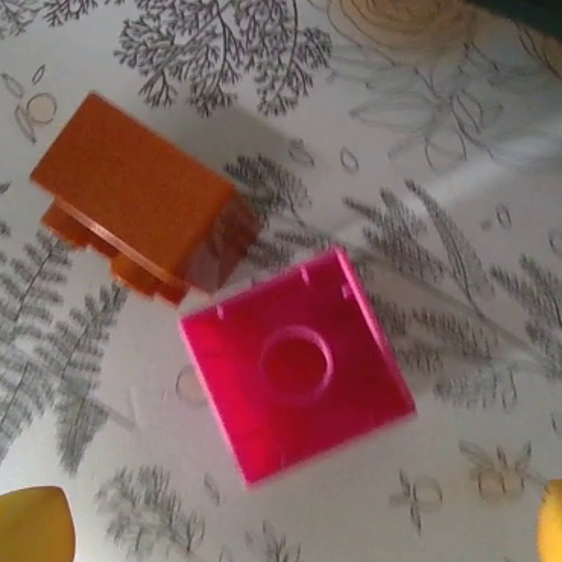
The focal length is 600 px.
**In terms of the image's left and right, which way does the orange brick seen at 132,195 go to reach the pink brick seen at 296,365?**
Right

**From the orange brick seen at 132,195, is the pink brick seen at 296,365 down or up in the frame?**
Down

